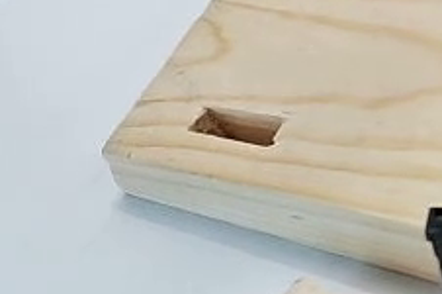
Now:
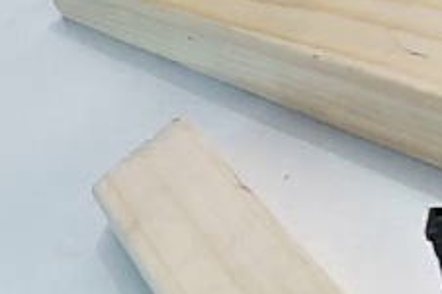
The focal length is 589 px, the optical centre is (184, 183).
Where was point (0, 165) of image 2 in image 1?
out of view
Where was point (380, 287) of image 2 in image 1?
out of view
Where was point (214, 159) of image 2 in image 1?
out of view
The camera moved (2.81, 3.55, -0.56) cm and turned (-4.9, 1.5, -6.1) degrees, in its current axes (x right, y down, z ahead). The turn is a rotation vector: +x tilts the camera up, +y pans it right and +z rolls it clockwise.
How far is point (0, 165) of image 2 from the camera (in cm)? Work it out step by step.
In image 1: out of view, so can't triangulate
Depth by eye ≈ 22.0 cm
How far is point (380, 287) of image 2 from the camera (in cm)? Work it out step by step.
In image 1: out of view, so can't triangulate
Depth by eye ≈ 14.8 cm
